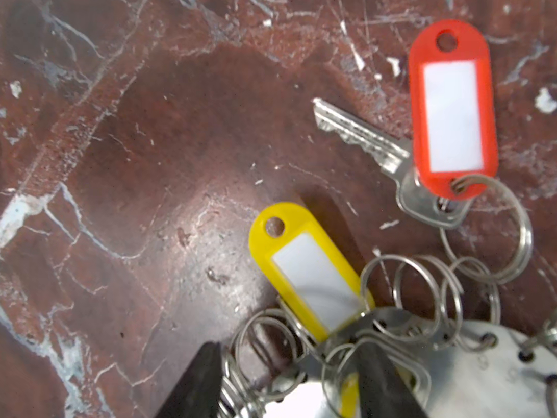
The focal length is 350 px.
- To slide the tag located at (311, 272) toward the tagged key located at (452, 119), which way should I push it, left or right, from the camera's view?
= right
- Scanning the image like a line of English text, which would you come to first, the tagged key located at (452, 119) or the tag located at (311, 272)?
= the tag
